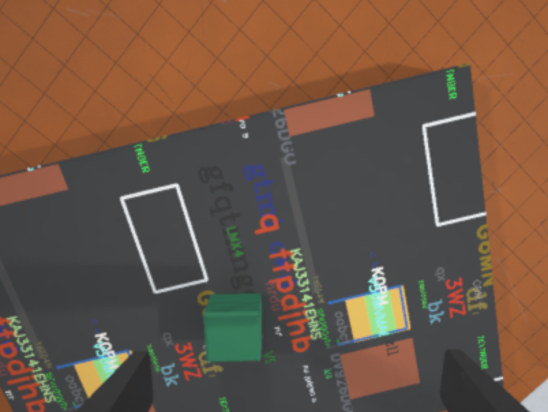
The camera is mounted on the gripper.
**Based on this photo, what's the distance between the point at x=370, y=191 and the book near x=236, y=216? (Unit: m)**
~0.055 metres

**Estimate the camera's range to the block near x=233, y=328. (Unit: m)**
~0.150 metres

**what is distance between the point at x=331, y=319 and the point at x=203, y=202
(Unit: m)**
~0.074 metres

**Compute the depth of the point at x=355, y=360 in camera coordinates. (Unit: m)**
~0.175 metres

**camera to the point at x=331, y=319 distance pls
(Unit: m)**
~0.171 metres

